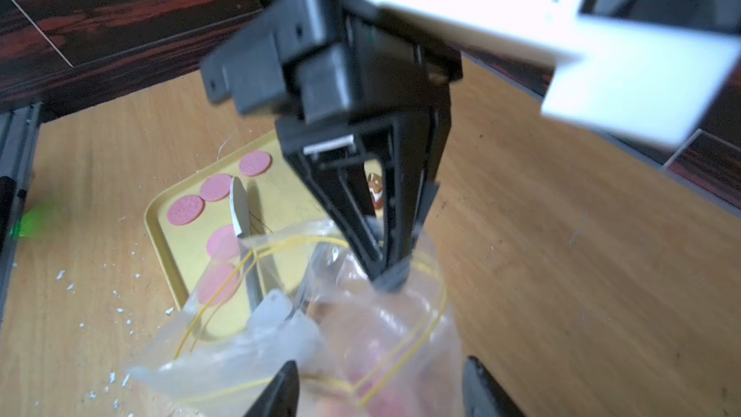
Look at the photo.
In a sideways sweep starting at the far right edge of the camera view, does the gripper line up with the crumbs @ (111, 378) after or before its current spot?
Answer: after
If you stood in front of the camera looking at it, would the crumbs @ (111, 378) be on your right?
Answer: yes
